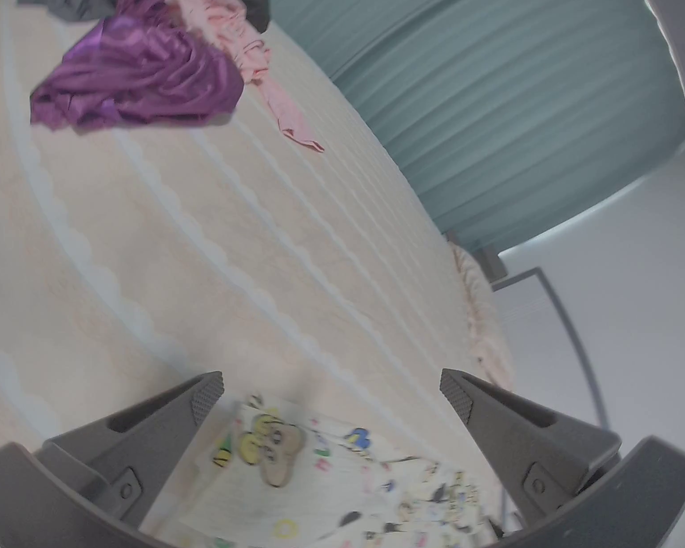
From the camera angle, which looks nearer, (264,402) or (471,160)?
(264,402)

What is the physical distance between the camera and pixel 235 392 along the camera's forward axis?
13.4 cm

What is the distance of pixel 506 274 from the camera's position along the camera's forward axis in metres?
1.350

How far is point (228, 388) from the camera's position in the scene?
0.133 m

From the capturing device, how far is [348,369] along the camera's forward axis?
0.749ft

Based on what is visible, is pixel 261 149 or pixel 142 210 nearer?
pixel 142 210

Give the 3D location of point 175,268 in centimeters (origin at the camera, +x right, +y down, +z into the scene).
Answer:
(-11.3, -0.3, 13.4)

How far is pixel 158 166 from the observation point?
14.3 cm

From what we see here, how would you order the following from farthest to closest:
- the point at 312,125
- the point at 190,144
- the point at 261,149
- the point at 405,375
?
the point at 312,125 → the point at 405,375 → the point at 261,149 → the point at 190,144

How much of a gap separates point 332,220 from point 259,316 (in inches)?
7.45

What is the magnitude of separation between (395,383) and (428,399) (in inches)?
4.69

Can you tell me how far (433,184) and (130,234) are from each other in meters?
1.514

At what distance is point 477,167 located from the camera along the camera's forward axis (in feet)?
3.961

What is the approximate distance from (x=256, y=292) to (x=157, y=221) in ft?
0.306

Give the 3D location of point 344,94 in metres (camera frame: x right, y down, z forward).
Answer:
(0.022, -1.012, 1.084)

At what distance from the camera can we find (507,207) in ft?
4.317

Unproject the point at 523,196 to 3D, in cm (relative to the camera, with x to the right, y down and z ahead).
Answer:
(119.9, -49.4, 123.6)

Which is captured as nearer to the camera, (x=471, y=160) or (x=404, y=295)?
(x=404, y=295)

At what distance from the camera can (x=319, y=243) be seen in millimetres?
274

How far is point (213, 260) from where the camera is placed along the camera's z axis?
0.160m

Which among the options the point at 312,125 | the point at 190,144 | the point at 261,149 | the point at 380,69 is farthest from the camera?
the point at 380,69

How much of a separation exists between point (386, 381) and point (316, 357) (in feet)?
0.398

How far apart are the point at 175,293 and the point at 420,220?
34.40 inches
